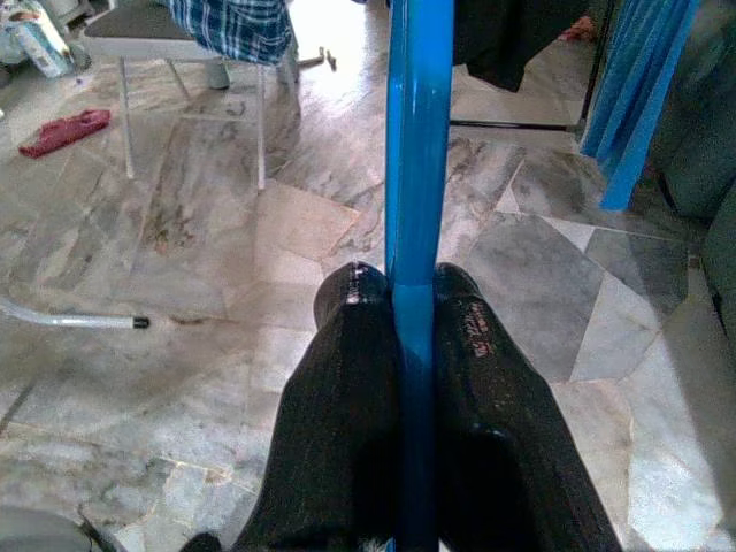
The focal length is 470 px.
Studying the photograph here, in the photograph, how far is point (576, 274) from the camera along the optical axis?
3.303 feet

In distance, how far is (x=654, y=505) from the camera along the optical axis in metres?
0.73

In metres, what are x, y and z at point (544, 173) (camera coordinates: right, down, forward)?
(0.456, -0.259, 1.206)

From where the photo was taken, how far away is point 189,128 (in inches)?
54.59

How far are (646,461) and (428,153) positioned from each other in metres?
0.90

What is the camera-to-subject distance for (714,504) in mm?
726

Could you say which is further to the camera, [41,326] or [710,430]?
[41,326]

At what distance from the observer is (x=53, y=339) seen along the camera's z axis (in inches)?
37.81

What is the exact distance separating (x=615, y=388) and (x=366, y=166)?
783 mm

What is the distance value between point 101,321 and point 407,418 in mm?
1031

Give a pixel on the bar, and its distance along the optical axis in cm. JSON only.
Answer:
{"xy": [413, 196], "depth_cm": 7.1}

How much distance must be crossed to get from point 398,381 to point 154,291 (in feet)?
3.50

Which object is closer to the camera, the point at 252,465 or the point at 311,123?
the point at 252,465

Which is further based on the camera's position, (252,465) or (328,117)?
(328,117)

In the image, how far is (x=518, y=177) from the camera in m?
1.20

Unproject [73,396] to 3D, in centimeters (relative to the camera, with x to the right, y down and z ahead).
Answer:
(-56.7, 23.6, 88.4)

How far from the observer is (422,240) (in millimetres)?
74

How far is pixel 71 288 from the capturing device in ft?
3.41
